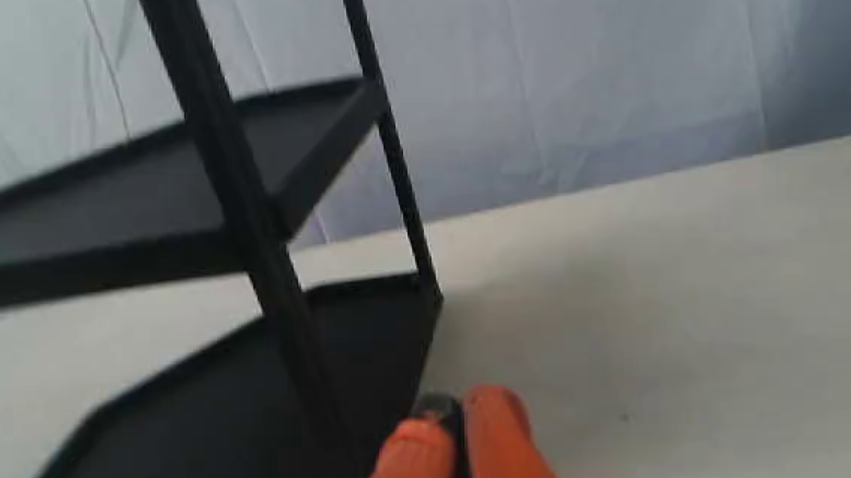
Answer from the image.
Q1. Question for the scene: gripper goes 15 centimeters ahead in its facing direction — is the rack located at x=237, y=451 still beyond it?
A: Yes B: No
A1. A

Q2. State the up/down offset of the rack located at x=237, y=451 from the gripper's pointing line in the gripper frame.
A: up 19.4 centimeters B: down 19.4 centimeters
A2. B

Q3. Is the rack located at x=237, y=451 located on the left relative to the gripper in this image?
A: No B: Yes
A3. B

